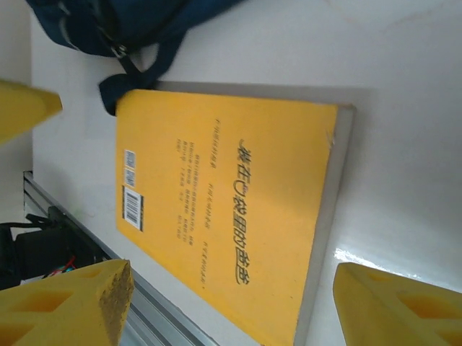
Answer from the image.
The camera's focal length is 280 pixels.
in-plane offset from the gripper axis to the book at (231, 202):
left 1 mm and down 22 mm
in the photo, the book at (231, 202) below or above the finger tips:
above
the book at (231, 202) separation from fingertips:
82 mm
